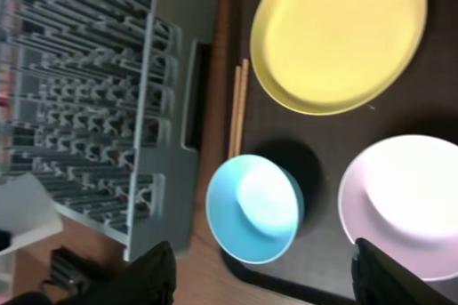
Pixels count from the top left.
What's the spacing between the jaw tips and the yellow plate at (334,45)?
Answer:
Estimated at 285 mm.
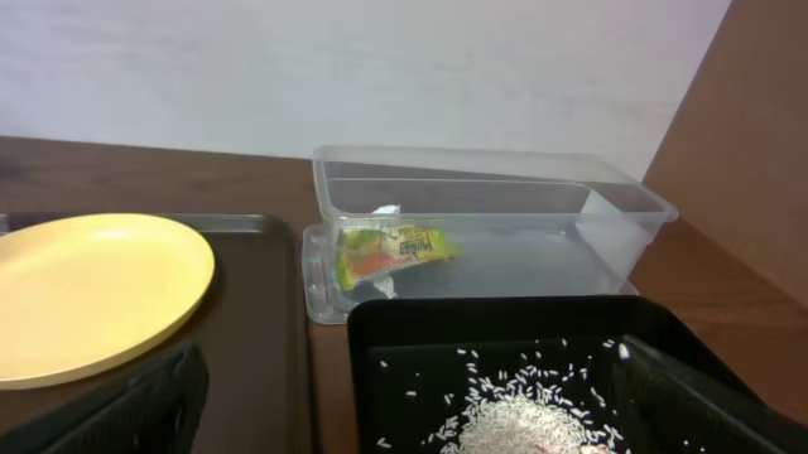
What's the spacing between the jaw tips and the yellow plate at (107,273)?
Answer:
Estimated at 341 mm.
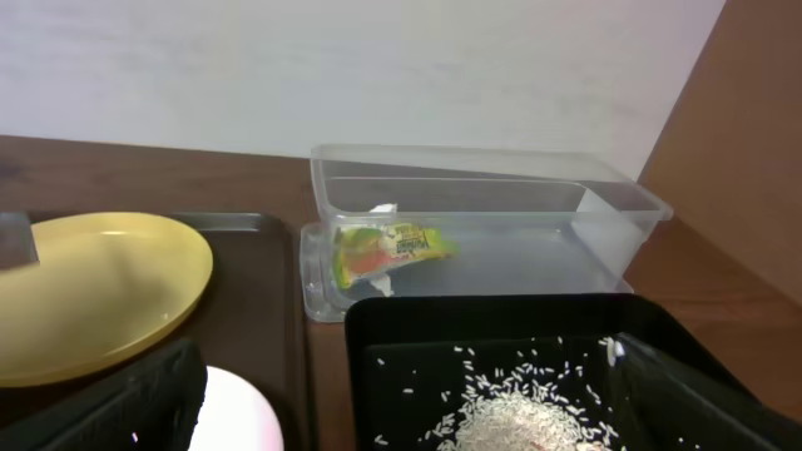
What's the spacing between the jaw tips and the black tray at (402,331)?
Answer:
Estimated at 224 mm.
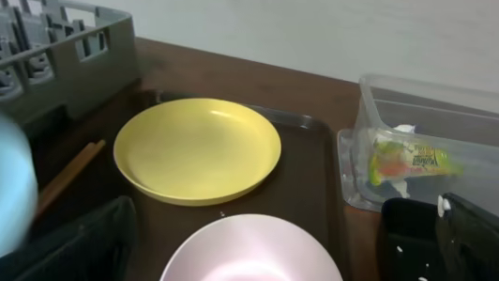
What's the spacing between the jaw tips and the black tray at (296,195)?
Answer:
Estimated at 238 mm.
